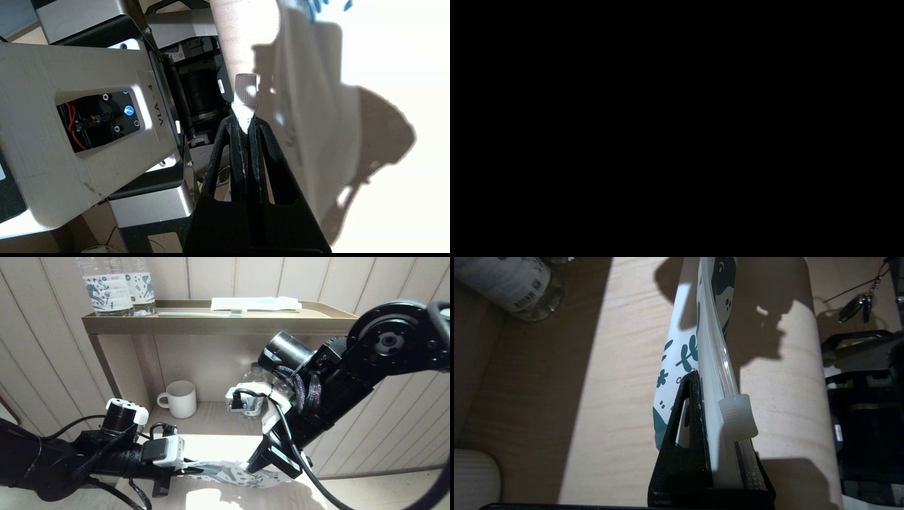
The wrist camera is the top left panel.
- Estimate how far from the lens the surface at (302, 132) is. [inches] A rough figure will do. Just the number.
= 10
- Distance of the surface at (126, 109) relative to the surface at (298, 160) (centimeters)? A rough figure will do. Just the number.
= 29
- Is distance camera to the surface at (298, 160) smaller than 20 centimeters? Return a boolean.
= false
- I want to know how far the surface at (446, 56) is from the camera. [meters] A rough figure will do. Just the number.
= 0.20
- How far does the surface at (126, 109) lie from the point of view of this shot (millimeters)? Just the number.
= 419
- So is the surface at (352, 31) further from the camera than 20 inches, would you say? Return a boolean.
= false
